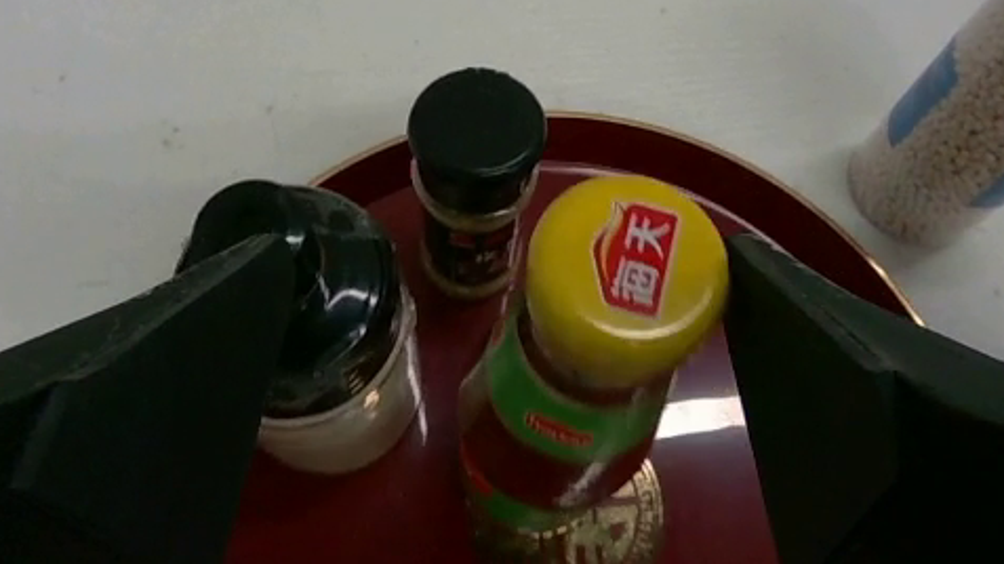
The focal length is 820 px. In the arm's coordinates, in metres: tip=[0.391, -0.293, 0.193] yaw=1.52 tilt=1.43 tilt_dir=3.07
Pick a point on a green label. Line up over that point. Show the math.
Green label: pixel (569, 430)
Going straight down, the gripper lands at: (473, 378)
Gap right in the image ≈ 0.016 m
Gap up in the image ≈ -0.024 m
Image right, in the arm's axes = (cos(yaw), sin(yaw)) = (cos(1.52), sin(1.52)) = (0.051, 0.999)
Image up, in the arm's axes = (-sin(yaw), cos(yaw)) = (-0.999, 0.051)
Move = gap right × image right + gap up × image up = 0.016 × (0.051, 0.999) + (-0.024) × (-0.999, 0.051) = (0.025, 0.015) m
Target = tip + move = (0.391, -0.293) + (0.025, 0.015) = (0.416, -0.278) m
Distance to move = √(0.025² + 0.015²) = 0.029 m
Lined up before moving (within 0.02 m)? 0.029 ≥ 0.02, so no
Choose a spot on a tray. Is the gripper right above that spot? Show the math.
Tray: pixel (358, 560)
Going straight down, the gripper lands at: (473, 378)
Gap right in the image ≈ -0.032 m
Gap up in the image ≈ -0.035 m
Image right, in the arm's axes = (cos(yaw), sin(yaw)) = (cos(1.52), sin(1.52)) = (0.051, 0.999)
Image up, in the arm's axes = (-sin(yaw), cos(yaw)) = (-0.999, 0.051)
Move = gap right × image right + gap up × image up = -0.032 × (0.051, 0.999) + (-0.035) × (-0.999, 0.051) = (0.033, -0.034) m
Target = tip + move = (0.391, -0.293) + (0.033, -0.034) = (0.424, -0.327) m
Distance to move = √(0.033² + (-0.034)²) = 0.047 m
Lined up (within 0.02 m)? 0.047 ≥ 0.02, so no
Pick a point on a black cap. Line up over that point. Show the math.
Black cap: pixel (474, 125)
Going straight down, the gripper lands at: (473, 378)
Gap right in the image ≈ -0.004 m
Gap up in the image ≈ 0.071 m
Image right, in the arm's axes = (cos(yaw), sin(yaw)) = (cos(1.52), sin(1.52)) = (0.051, 0.999)
Image up, in the arm's axes = (-sin(yaw), cos(yaw)) = (-0.999, 0.051)
Move = gap right × image right + gap up × image up = -0.004 × (0.051, 0.999) + 0.071 × (-0.999, 0.051) = (-0.071, 0.000) m
Target = tip + move = (0.391, -0.293) + (-0.071, 0.000) = (0.320, -0.293) m
Distance to move = √((-0.071)² + 0.000²) = 0.071 m
Lined up before moving (within 0.02 m)? 0.071 ≥ 0.02, so no
